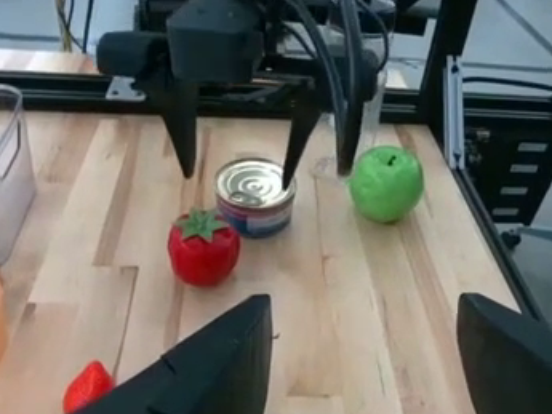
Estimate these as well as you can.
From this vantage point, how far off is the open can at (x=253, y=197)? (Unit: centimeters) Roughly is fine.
The camera is 52 centimeters from the open can at (x=253, y=197).
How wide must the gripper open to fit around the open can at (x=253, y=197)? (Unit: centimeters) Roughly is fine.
roughly 8 centimeters
